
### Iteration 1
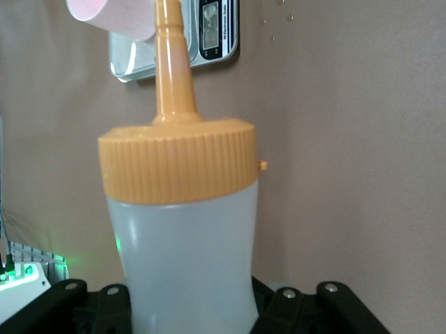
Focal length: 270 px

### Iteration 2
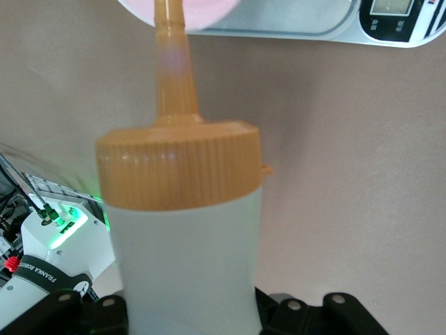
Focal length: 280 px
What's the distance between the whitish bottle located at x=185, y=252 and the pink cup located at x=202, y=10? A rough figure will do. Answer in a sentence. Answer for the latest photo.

The 3D distance between the whitish bottle located at x=185, y=252 and the pink cup located at x=202, y=10 comes to 16 centimeters.

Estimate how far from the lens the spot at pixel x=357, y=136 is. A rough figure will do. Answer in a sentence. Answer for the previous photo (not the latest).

The camera sees the spot at pixel x=357, y=136 at a depth of 27 centimeters.

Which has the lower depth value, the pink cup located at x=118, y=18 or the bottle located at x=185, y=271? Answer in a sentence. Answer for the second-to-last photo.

The nearer to the camera, of the pink cup located at x=118, y=18 and the bottle located at x=185, y=271, is the bottle.

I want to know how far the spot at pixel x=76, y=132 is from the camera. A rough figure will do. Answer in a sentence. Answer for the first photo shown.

The picture puts the spot at pixel x=76, y=132 at a depth of 49 centimeters.

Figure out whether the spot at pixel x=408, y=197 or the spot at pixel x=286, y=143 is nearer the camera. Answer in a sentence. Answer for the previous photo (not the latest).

Looking at the spot at pixel x=286, y=143 and the spot at pixel x=408, y=197, the camera sits closer to the spot at pixel x=408, y=197.

